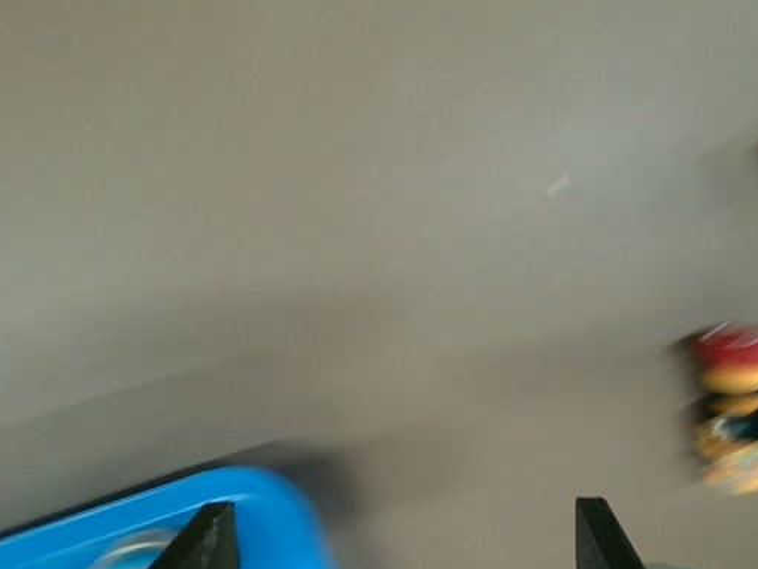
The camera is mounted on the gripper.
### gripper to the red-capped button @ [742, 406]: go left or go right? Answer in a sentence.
From the hand's current position, the red-capped button @ [742, 406] is to the right.

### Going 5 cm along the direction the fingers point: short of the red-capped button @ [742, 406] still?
Yes

